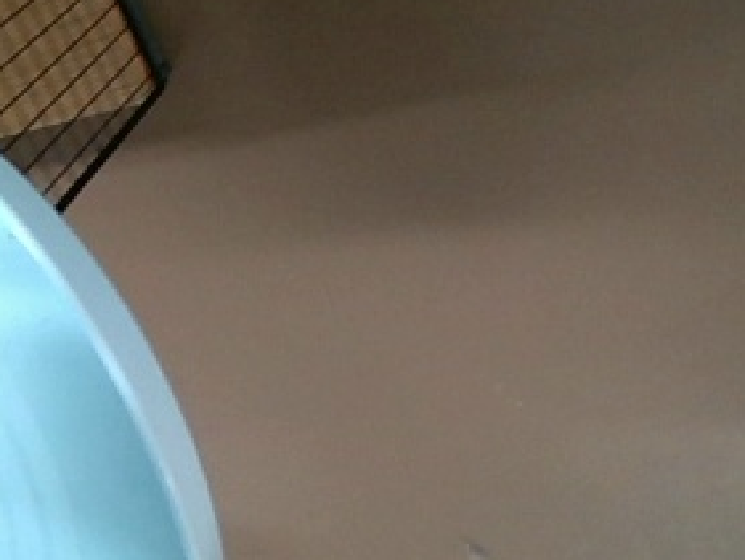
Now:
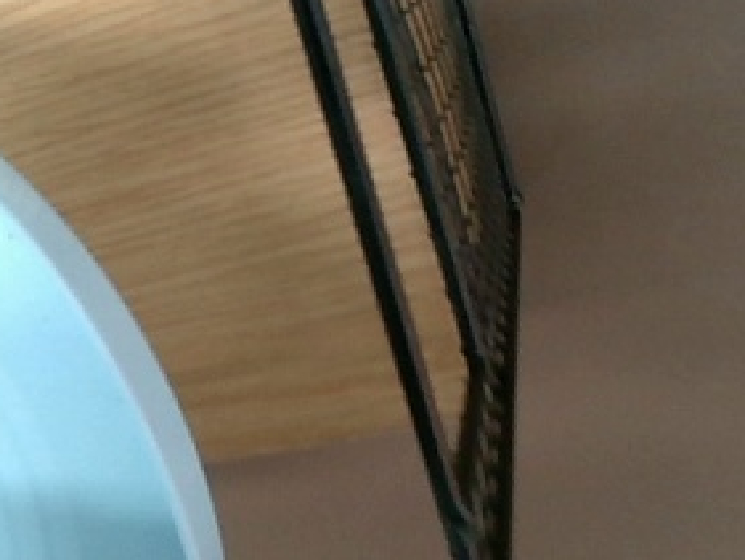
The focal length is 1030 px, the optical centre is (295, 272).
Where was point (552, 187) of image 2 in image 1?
[191, 55]
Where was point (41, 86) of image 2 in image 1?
out of view
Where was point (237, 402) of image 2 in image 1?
out of view
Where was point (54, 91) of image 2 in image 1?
out of view
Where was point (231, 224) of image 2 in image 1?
out of view
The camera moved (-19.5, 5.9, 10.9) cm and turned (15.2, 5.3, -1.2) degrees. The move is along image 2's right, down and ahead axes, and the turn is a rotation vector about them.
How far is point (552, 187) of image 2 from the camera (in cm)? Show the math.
In image 1: (191, 55)
Lens distortion: small
With the camera's turn undone = (191, 55) rotated by (-15.2, -5.3, 1.2) degrees = (98, 327)
Shift in x = 98 − 552 = -454 px
Pixels from centre = 98 − 295 = -197 px
Depth = (focal length × move right − pixels from centre × move ahead) ÷ shift = (1030 × (-19.5) − (-197) × 10.9) ÷ (-454) = (-20085 − (-2147.3)) ÷ (-454) = -17937.7 ÷ (-454) = 39.5 cm
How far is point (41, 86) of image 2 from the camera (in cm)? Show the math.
In image 1: out of view, so can't triangulate
Depth by eye ≈ 24.8 cm
